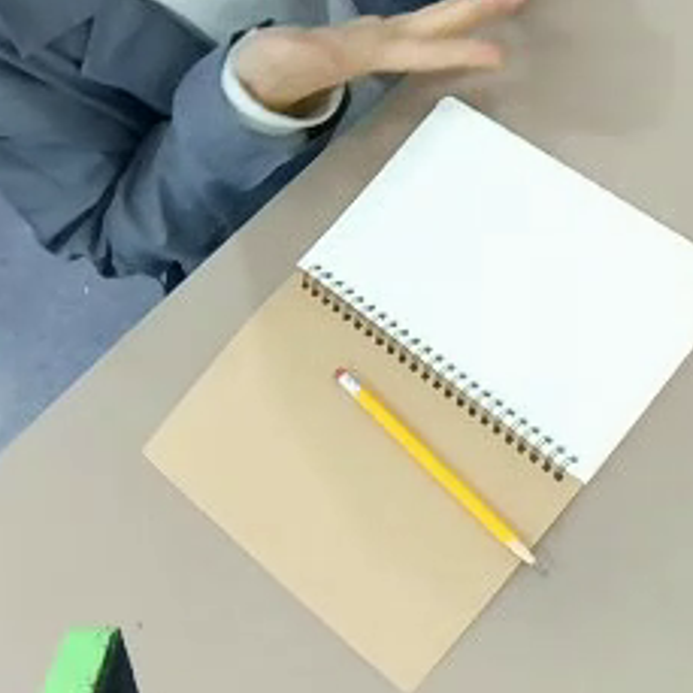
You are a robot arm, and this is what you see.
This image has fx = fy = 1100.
Prompt: Can I get the width of the notebook at pixel x=500, y=298? A rough figure will do.
Response: 0.28 m

Prompt: Looking at this photo, what's the depth of the notebook at pixel x=500, y=298? A rough figure will do.
Response: 0.59 m

